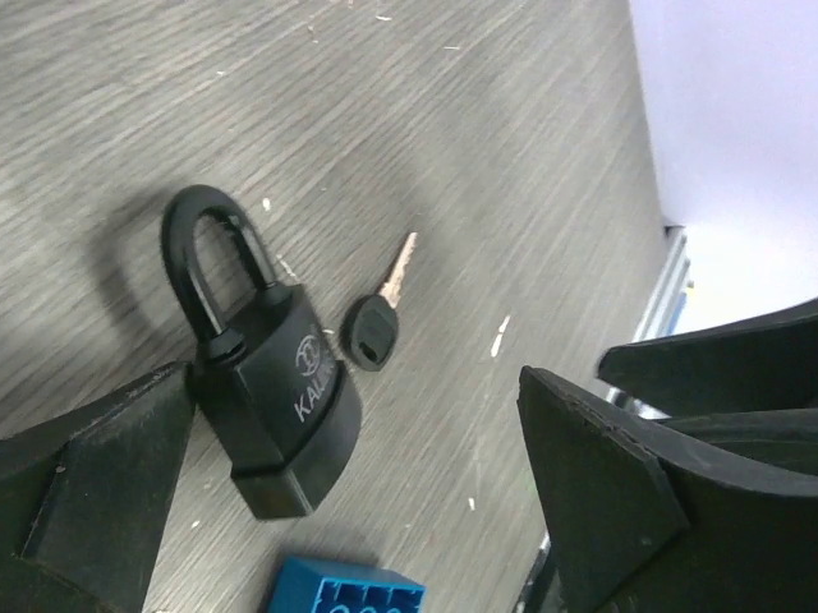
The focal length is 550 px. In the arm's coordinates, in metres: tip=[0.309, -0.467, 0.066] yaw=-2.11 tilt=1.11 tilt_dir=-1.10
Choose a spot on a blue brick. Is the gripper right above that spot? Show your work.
Blue brick: pixel (322, 586)
Going straight down, the gripper lands at: (304, 369)
Offset right in the image ≈ 0.015 m
Offset up in the image ≈ -0.074 m
Image right, in the arm's axes = (cos(yaw), sin(yaw)) = (cos(-2.11), sin(-2.11)) = (-0.513, -0.858)
Image up, in the arm's axes = (-sin(yaw), cos(yaw)) = (0.858, -0.513)
Move = offset right × image right + offset up × image up = 0.015 × (-0.513, -0.858) + (-0.074) × (0.858, -0.513) = (-0.071, 0.025) m
Goal = tip + move = (0.309, -0.467) + (-0.071, 0.025) = (0.238, -0.442) m
Distance to move = √((-0.071)² + 0.025²) = 0.075 m
Lined up (within 0.02 m)? 0.075 ≥ 0.02, so no
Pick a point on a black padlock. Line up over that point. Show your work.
Black padlock: pixel (272, 392)
Going straight down, the gripper lands at: (304, 369)
Offset right in the image ≈ -0.014 m
Offset up in the image ≈ -0.005 m
Image right, in the arm's axes = (cos(yaw), sin(yaw)) = (cos(-2.11), sin(-2.11)) = (-0.513, -0.858)
Image up, in the arm's axes = (-sin(yaw), cos(yaw)) = (0.858, -0.513)
Move = offset right × image right + offset up × image up = -0.014 × (-0.513, -0.858) + (-0.005) × (0.858, -0.513) = (0.003, 0.015) m
Goal = tip + move = (0.309, -0.467) + (0.003, 0.015) = (0.312, -0.452) m
Distance to move = √(0.003² + 0.015²) = 0.015 m
Lined up to begin with (within 0.02 m)? 0.015 < 0.02, so yes
